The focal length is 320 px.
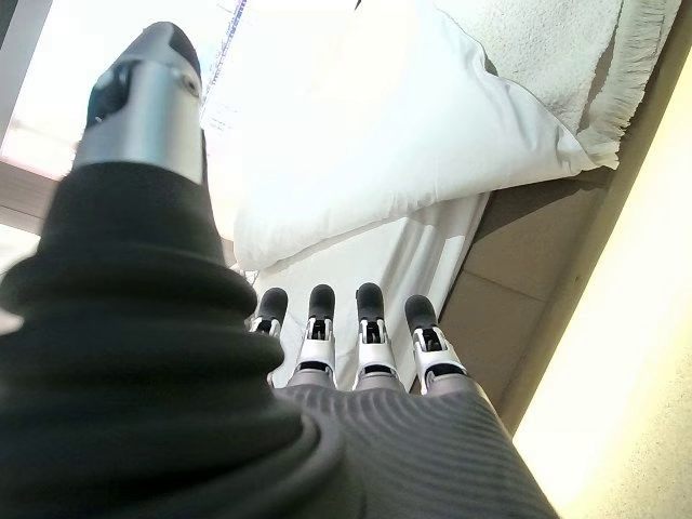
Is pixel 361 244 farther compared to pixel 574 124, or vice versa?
pixel 361 244

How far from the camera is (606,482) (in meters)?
0.510

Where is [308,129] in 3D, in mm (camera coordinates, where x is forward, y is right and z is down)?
(1135, -21, -481)

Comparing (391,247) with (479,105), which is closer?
(479,105)

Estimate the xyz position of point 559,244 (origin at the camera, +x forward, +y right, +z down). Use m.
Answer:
(0.528, 0.405, -0.034)

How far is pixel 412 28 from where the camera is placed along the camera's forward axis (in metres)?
0.712

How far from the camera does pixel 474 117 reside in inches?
20.89

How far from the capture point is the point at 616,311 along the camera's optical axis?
577 mm

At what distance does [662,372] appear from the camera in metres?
0.496

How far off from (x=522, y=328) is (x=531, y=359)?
0.054m

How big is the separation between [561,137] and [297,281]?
0.753 meters

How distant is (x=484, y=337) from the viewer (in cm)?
59.4

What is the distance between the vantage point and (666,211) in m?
0.548

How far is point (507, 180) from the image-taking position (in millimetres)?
518

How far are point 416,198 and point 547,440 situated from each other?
52.0cm

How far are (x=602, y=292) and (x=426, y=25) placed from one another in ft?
2.045

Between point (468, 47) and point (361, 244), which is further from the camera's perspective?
point (361, 244)

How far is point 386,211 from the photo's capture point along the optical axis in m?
0.665

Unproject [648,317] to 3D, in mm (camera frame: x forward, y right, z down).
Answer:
(535, 570, 88)

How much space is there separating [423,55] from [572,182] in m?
0.368

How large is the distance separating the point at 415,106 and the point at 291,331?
0.669 metres
